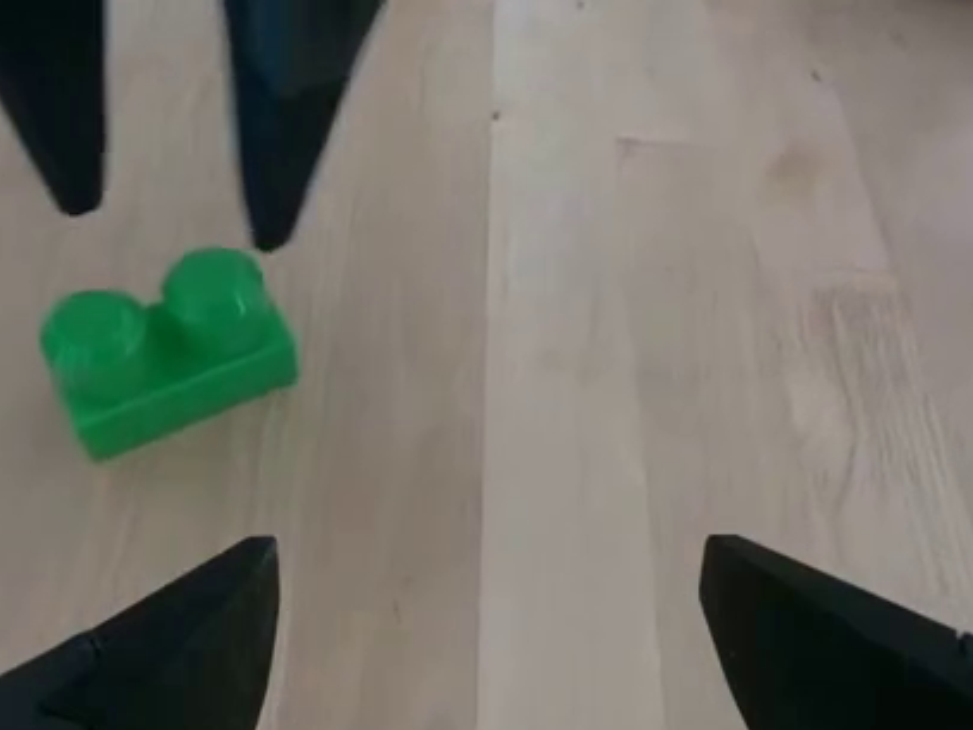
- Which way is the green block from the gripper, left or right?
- Left.
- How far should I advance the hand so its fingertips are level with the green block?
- 10.2 cm.
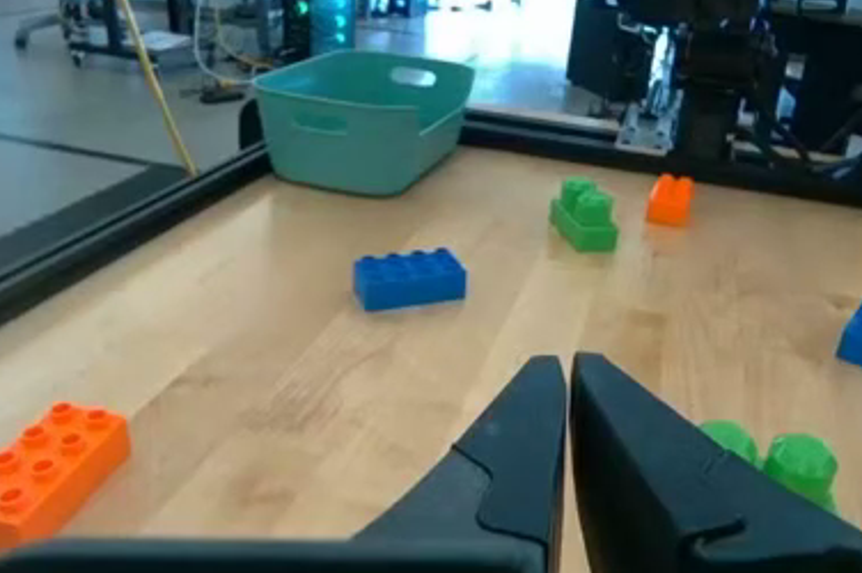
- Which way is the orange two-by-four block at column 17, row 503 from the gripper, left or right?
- Left.
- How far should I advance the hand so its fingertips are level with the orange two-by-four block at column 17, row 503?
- 11.8 cm.
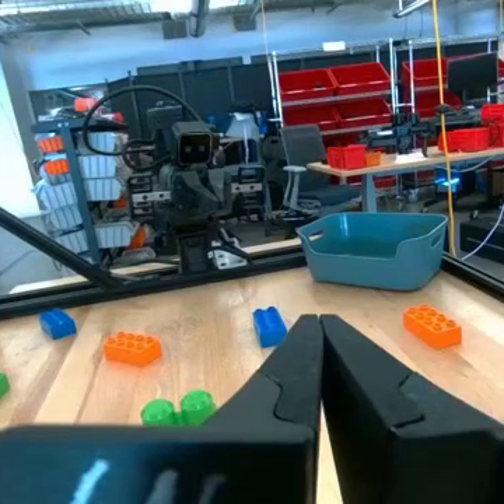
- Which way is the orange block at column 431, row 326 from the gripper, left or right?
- Right.
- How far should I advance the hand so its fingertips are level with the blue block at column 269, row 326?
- 36.1 cm.
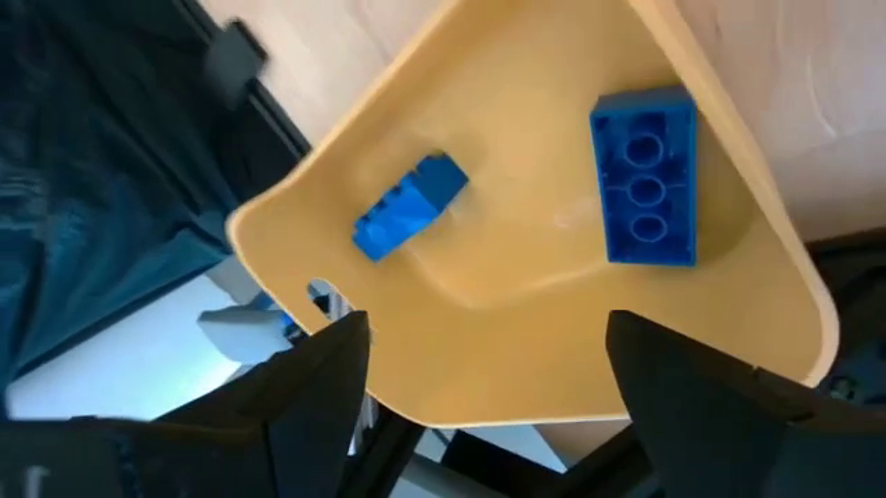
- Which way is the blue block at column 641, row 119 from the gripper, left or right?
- Right.
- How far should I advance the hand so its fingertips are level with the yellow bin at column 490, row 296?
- 13.6 cm.
